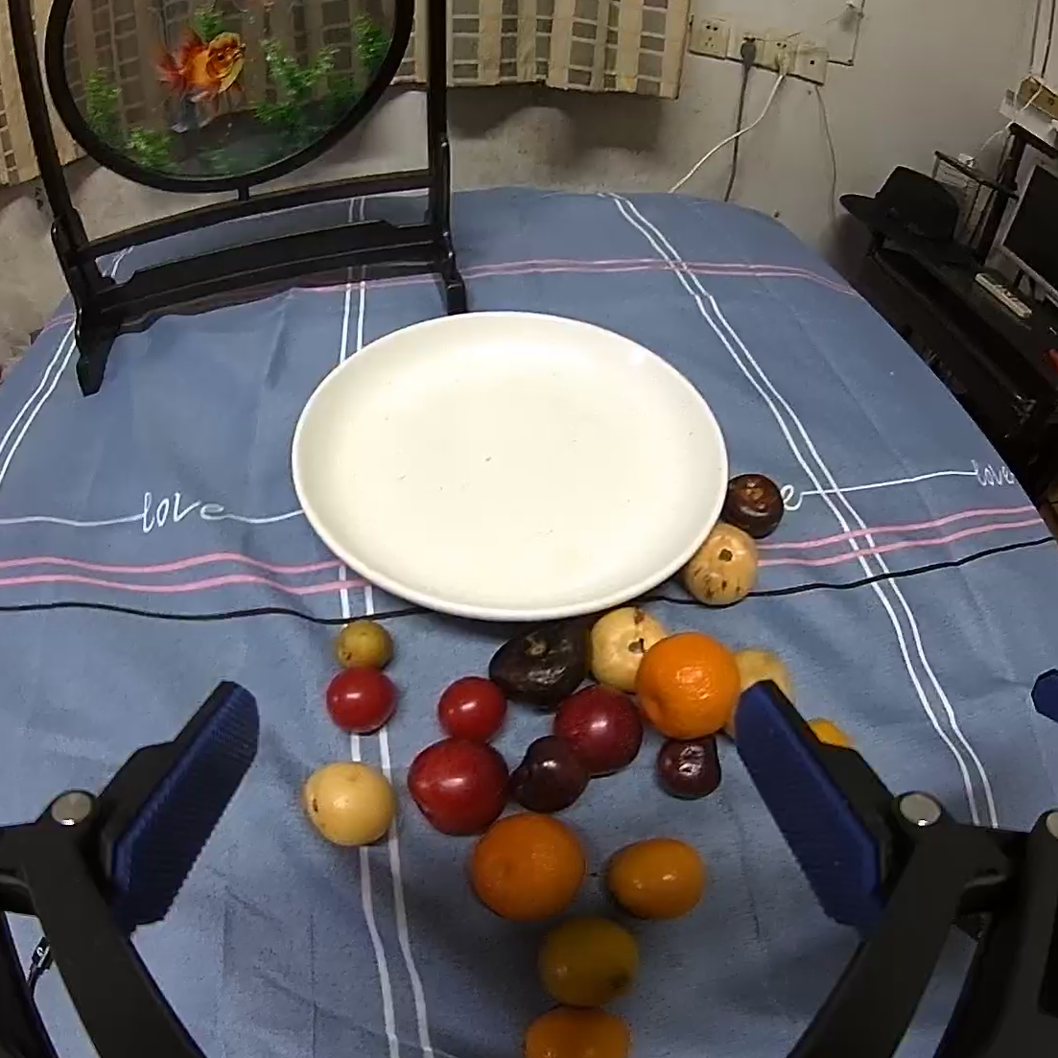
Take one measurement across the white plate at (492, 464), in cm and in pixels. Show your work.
Physical span: about 25.1 cm
Edge pixels: (291, 459), (727, 472)
Span in pixels = sqrt((727 - 291)^2 + (472 - 459)^2) = 436 px
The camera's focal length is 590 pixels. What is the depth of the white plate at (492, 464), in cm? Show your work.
Distance = focal length * physical span / span in pixels = 590 * 25.1 / 436 = 34.0 cm
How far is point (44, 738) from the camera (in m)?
0.232
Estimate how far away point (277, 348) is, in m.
0.440
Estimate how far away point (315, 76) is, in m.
0.357
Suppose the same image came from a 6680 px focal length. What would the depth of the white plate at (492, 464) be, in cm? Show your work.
Distance = focal length * physical span / span in pixels = 6680 * 25.1 / 436 = 384.6 cm
